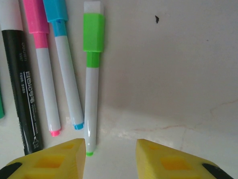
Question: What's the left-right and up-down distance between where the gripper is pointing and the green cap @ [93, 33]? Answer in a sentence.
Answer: Correction is 1.2 cm left and 5.9 cm up.

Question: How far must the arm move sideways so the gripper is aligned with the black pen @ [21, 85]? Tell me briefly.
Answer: Maybe 7.1 cm left.

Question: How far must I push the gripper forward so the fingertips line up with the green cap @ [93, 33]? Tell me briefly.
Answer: Around 4.0 cm to go.

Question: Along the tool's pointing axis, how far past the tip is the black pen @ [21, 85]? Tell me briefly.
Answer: 4.4 cm in the pointing direction.

